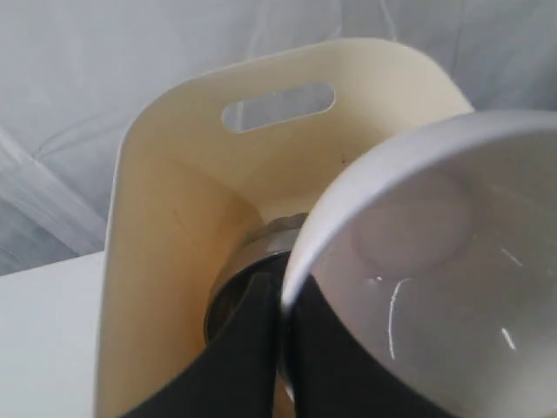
Query: Roughly how much farther back than the spot at (x=114, y=271) is the spot at (x=70, y=262)?
Result: 7.3 in
Query: Roughly how much farther back than the spot at (x=505, y=286) is the spot at (x=302, y=147)?
Result: 7.0 in
Query: Roughly how much farther back than the spot at (x=421, y=311) is the spot at (x=224, y=57)?
Result: 6.8 in
